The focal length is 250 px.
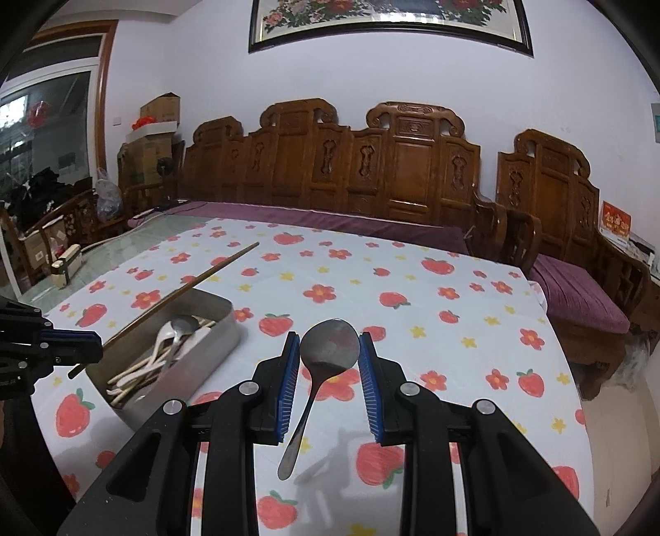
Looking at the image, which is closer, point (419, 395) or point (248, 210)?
point (419, 395)

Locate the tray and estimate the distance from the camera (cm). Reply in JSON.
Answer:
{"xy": [214, 350], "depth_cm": 27.5}

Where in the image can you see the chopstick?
(199, 279)

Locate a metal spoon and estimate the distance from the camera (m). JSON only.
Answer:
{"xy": [328, 350], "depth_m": 0.107}

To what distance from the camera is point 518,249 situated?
69.8 cm

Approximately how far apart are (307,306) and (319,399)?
178 mm

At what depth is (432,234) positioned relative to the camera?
105.5 centimetres

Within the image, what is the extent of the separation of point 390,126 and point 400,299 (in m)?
1.113

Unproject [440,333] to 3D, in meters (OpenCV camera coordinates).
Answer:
(0.168, 0.082, 0.348)

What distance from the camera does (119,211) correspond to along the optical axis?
1399 millimetres

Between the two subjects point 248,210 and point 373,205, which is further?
point 248,210

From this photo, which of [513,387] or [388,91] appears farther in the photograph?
[388,91]

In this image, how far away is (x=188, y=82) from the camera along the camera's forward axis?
1452 mm

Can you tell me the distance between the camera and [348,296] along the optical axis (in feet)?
1.415

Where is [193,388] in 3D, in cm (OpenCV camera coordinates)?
(-15.5, 12.6, 24.2)

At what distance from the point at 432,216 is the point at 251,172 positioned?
1.133m

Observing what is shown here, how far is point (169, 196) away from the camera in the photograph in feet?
5.558

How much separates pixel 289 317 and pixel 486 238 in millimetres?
699

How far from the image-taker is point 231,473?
44mm

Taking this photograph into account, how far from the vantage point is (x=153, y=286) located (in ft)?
1.449
